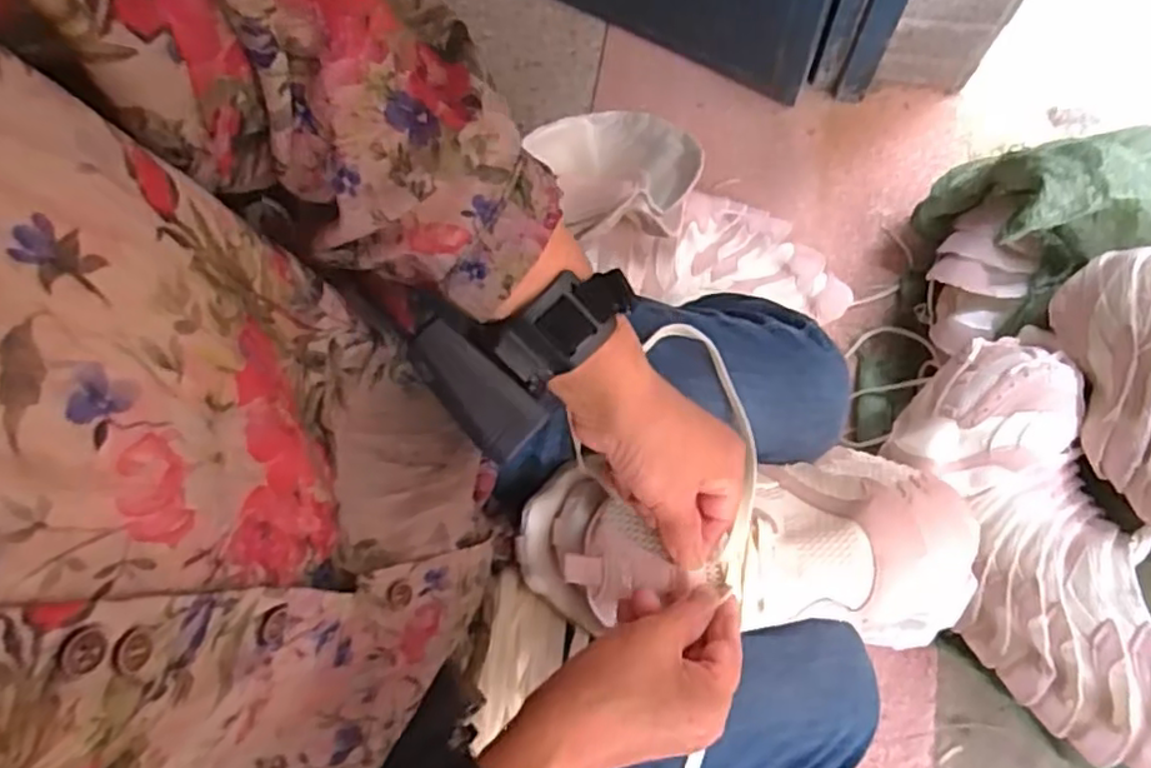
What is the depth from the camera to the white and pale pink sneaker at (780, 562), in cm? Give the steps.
Opposite edges: (518, 534), (977, 556)
True size parallel to the image plane ~ 27.7 cm
Apparent size = sqrt((977 - 518)**2 + (556 - 534)**2) = 460 px
Focal length ~ 760 px
Distance from the camera = focal length * true size / apparent size = 760 * 27.7 / 460 = 45.8 cm
